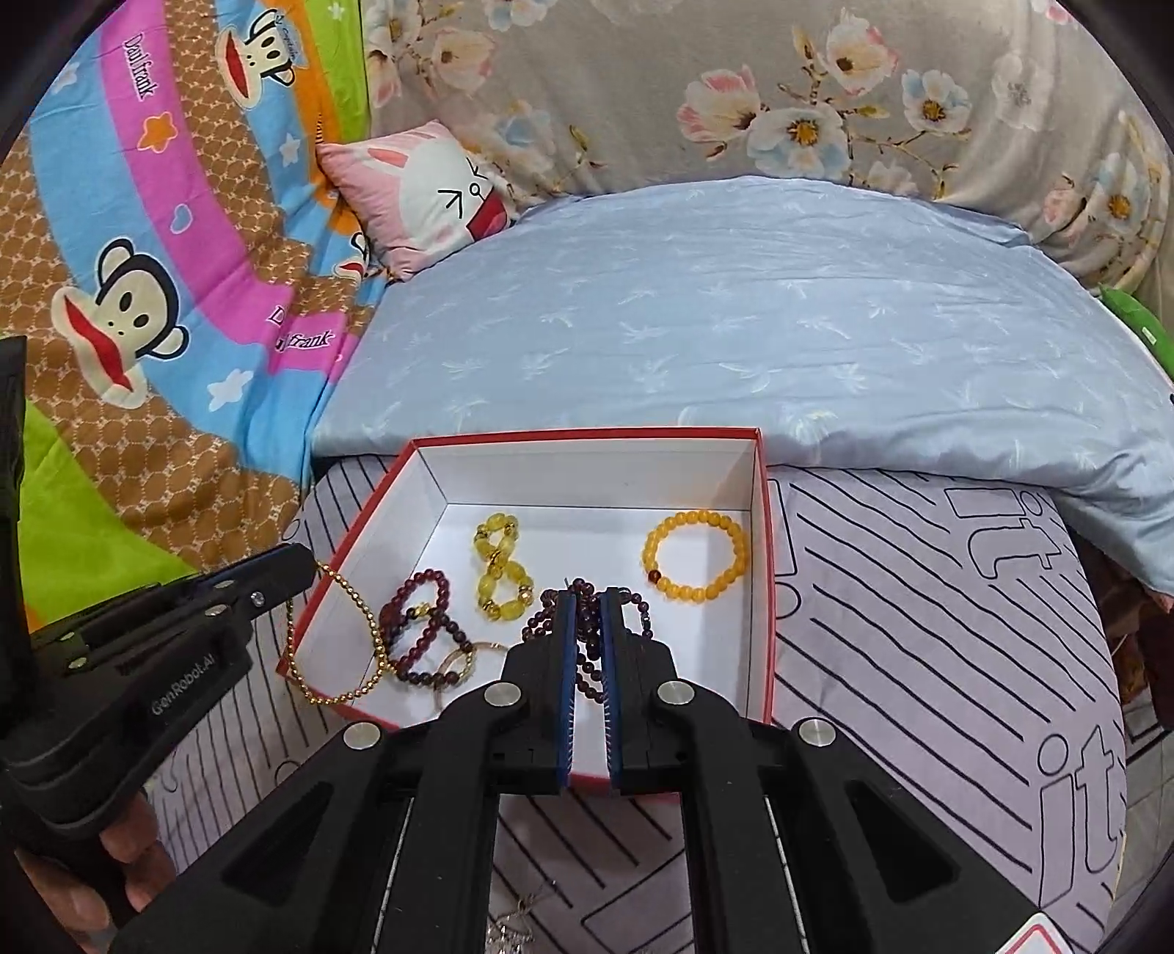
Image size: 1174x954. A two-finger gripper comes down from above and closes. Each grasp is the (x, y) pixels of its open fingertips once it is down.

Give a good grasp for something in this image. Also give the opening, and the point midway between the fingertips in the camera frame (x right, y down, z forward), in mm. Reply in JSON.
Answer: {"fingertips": [[721, 563], [800, 555]], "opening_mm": 42, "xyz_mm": [86, 33, 216]}

